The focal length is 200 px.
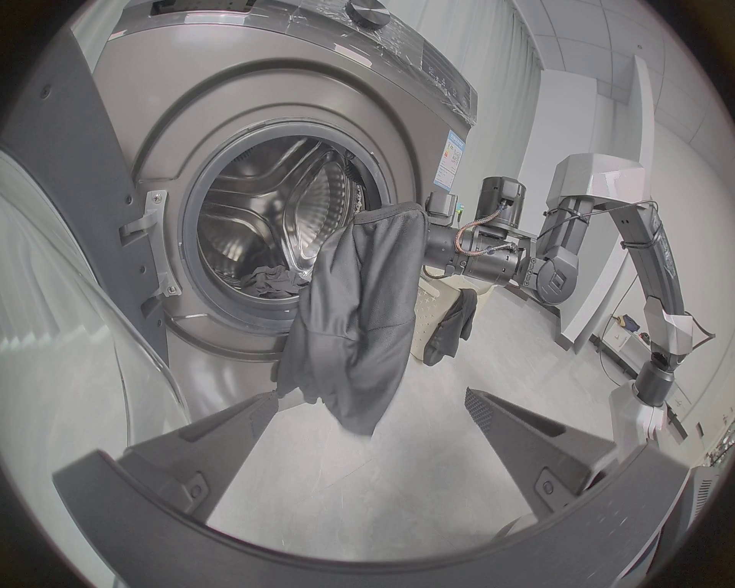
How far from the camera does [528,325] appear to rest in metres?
1.425

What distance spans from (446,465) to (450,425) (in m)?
0.140

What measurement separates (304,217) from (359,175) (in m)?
0.289

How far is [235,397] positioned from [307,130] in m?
0.481

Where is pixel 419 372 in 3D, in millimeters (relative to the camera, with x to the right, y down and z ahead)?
(205, 314, 732)

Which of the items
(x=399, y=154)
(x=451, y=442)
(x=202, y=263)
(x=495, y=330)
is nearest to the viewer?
(x=202, y=263)

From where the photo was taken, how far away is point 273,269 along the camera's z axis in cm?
50.4

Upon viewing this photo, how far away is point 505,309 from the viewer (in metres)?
1.548

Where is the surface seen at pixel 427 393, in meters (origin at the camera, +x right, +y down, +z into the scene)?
(0.218, 0.363, 0.652)

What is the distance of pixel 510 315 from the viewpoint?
1.480m

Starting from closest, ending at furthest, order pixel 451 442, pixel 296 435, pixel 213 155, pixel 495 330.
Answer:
1. pixel 213 155
2. pixel 296 435
3. pixel 451 442
4. pixel 495 330

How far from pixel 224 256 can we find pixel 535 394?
4.546 feet

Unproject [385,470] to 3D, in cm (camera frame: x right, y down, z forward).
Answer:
(4.6, 45.5, 40.0)

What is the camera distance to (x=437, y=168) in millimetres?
328

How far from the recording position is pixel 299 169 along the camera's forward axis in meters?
0.448

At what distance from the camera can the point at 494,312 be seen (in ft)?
4.700

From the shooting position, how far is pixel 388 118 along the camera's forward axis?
0.756 ft

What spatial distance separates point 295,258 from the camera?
1.935 ft

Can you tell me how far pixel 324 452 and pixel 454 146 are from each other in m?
0.753

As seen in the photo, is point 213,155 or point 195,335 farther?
point 195,335

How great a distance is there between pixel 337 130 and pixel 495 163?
183.8 cm

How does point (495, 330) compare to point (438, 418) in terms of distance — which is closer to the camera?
point (438, 418)

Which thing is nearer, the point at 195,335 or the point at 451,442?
the point at 195,335
